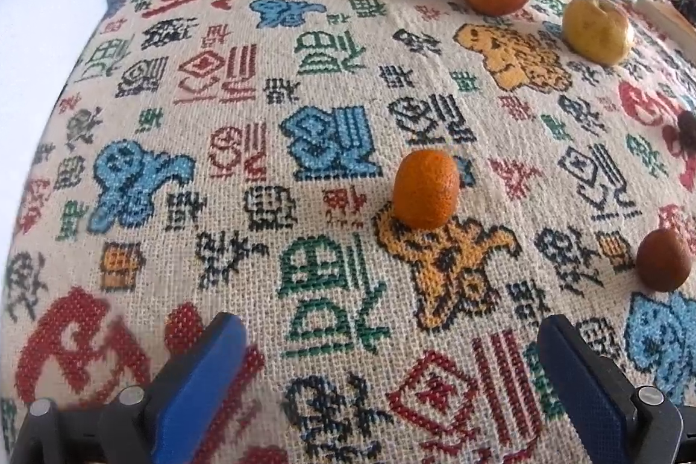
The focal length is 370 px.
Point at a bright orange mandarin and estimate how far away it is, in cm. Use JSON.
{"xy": [426, 189], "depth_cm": 13.7}
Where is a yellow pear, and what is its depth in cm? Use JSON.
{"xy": [599, 31], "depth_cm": 25.1}
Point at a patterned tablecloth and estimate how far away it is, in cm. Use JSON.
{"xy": [335, 103], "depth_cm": 19.3}
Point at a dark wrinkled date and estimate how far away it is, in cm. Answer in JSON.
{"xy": [695, 132], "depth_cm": 22.3}
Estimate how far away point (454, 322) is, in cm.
13.5
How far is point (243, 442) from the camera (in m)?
0.099
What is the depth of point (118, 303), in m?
0.116
